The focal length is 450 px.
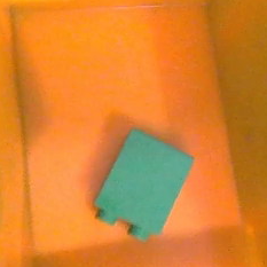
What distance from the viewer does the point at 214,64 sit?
8.94 inches

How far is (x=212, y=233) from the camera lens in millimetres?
210

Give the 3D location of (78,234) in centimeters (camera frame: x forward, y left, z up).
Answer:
(20.3, 2.5, -4.6)

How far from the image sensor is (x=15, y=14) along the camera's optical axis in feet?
0.720

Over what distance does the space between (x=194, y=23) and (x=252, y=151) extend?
0.251 feet

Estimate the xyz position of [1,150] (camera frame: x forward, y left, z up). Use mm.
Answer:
(145, 43, -6)

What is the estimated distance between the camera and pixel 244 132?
202 millimetres

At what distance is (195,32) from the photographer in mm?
229

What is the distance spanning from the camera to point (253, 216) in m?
0.202

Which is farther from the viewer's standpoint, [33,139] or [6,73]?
[33,139]

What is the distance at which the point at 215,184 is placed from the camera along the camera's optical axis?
0.704 ft

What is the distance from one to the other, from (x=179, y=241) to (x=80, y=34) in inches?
4.36

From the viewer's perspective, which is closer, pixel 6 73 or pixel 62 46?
pixel 6 73

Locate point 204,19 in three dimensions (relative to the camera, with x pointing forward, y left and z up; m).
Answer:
(0.231, -0.037, 0.059)

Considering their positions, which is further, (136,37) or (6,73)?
(136,37)

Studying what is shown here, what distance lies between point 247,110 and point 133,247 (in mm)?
81

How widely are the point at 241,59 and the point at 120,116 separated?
6.2 centimetres

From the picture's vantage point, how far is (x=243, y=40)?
19.2 centimetres

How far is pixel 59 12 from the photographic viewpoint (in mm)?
223

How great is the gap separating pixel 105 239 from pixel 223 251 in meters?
0.056
